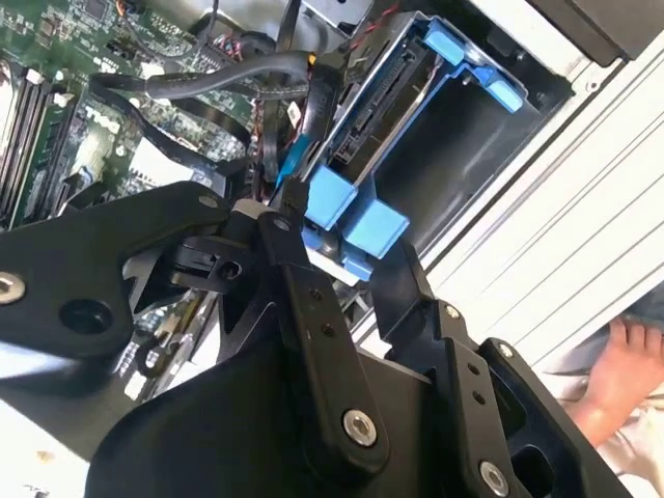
Does the point at (491, 300) appear closer to the camera than the point at (185, 395) in this picture? (yes/no) no
Estimate how far the point at (106, 317) lies from the point at (491, 300) in the physical scene. Answer in m. Around 0.399 metres.
Say the depth of the point at (106, 317). Answer in m. The point at (106, 317) sits about 0.066 metres away.
Find the depth of the point at (491, 409). Answer in m. Close to 0.084 metres.
The point at (491, 409) and the point at (195, 121): distance, in m? Straight line: 0.294 metres.
